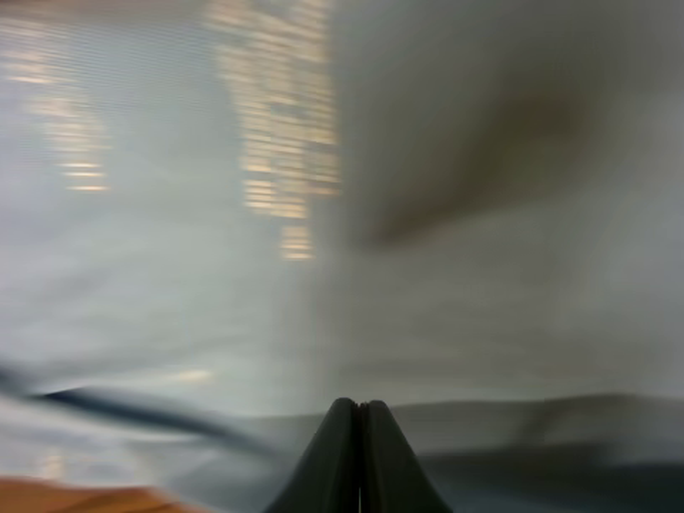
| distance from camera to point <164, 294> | 15.2 centimeters |
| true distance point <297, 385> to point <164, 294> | 5.3 centimeters |
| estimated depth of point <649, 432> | 13.6 centimeters |
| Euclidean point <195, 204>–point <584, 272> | 11.1 centimeters |
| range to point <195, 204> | 13.6 centimeters |
